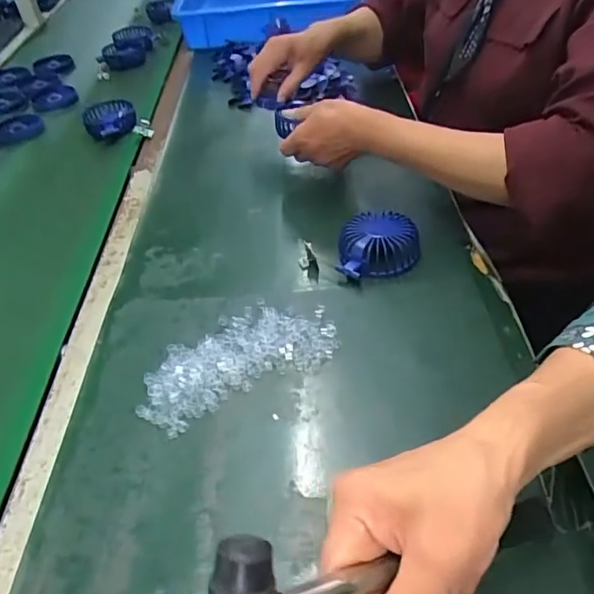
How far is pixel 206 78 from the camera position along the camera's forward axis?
1005 mm

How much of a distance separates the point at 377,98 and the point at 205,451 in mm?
733

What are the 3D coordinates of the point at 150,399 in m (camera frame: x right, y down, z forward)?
(-0.128, 0.090, 0.453)

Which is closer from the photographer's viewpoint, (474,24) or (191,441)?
(191,441)

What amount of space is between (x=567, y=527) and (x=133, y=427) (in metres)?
0.339

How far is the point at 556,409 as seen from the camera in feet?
0.928

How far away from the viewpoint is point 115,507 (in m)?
0.392

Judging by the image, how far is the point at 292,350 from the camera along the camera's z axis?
0.482 meters

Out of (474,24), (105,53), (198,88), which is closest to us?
(474,24)

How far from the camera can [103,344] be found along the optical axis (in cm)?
51.3

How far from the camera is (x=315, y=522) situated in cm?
37.4

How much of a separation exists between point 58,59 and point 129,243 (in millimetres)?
672

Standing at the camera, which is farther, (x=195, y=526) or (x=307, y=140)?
(x=307, y=140)

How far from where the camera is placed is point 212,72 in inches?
39.97

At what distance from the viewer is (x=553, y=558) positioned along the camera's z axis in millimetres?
349

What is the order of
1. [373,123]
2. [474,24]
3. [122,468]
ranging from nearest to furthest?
[122,468] → [373,123] → [474,24]

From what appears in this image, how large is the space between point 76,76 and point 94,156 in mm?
402

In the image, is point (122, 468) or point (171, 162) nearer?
point (122, 468)

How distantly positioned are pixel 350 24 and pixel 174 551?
2.401 feet

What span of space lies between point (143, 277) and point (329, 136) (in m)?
0.265

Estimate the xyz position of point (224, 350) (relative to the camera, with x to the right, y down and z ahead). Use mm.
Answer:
(-68, 50, 485)

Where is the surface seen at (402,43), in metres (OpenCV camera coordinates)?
(0.168, -0.405, 0.829)

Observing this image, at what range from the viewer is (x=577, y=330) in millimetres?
340
